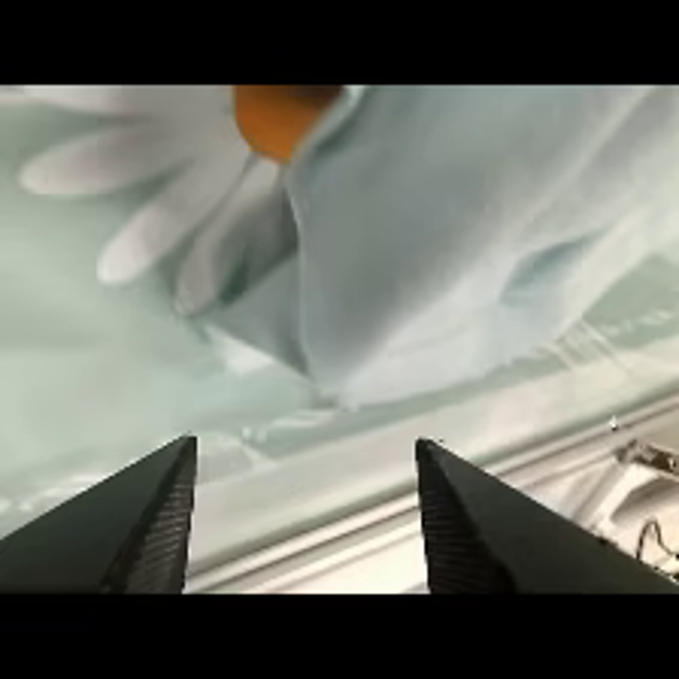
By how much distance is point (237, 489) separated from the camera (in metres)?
0.252

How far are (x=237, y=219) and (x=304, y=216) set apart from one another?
30 millimetres

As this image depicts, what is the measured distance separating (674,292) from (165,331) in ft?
0.776

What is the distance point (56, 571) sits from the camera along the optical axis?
72 mm

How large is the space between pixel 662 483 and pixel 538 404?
10.38 inches

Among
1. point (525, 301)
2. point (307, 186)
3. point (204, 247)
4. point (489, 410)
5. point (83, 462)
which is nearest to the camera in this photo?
point (307, 186)

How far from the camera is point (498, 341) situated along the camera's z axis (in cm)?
26.1

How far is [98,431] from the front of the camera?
0.643 ft

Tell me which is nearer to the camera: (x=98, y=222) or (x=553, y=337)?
(x=98, y=222)

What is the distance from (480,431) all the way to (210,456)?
0.137 m

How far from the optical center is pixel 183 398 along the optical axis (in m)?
0.204

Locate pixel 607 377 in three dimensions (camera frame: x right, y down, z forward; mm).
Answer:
(139, 13, 347)

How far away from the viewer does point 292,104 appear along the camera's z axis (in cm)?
14.9

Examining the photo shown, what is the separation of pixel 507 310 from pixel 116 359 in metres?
0.133

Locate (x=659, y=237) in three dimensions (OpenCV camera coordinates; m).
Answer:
(0.129, -0.043, 0.274)

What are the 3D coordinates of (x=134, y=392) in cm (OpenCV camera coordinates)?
(-4.8, 1.1, 19.2)

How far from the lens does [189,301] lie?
0.179 meters

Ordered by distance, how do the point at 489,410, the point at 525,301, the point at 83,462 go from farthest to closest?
the point at 489,410
the point at 525,301
the point at 83,462

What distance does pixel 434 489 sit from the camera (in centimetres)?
10.5

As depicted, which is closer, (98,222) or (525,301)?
(98,222)

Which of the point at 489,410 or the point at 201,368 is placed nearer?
the point at 201,368

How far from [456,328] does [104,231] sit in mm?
128

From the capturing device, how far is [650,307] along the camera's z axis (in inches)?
12.44
